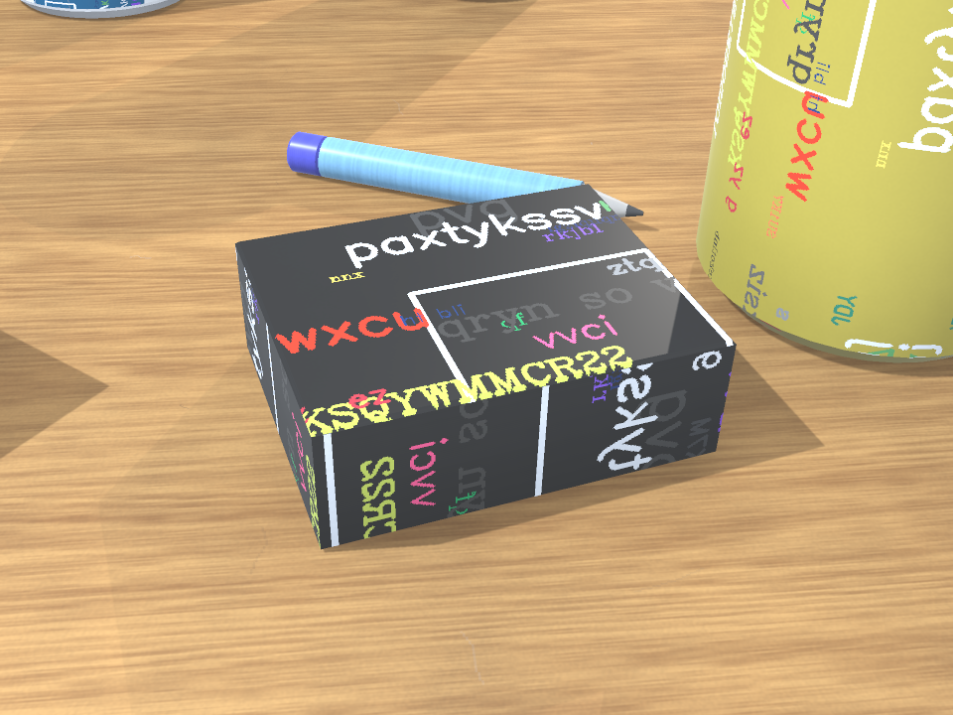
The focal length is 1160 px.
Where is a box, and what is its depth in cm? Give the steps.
Location: (475, 358)
Endpoints: (266, 398), (689, 293)
Apparent size = √((689 - 266)² + (398 - 293)²) = 436 px
Physical size ≈ 9.1 cm
Depth = focal length × physical size / apparent size = 1160 × 9.1 / 436 = 24.2 cm
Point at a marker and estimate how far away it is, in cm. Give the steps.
Location: (423, 172)
Endpoints: (430, 195), (437, 156)
Apparent size = √((437 - 430)² + (195 - 156)²) = 40 px
Physical size ≈ 1.1 cm
Depth = focal length × physical size / apparent size = 1160 × 1.1 / 40 = 31.9 cm
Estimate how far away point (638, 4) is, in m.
0.458
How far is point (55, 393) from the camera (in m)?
0.257
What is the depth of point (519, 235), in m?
0.257
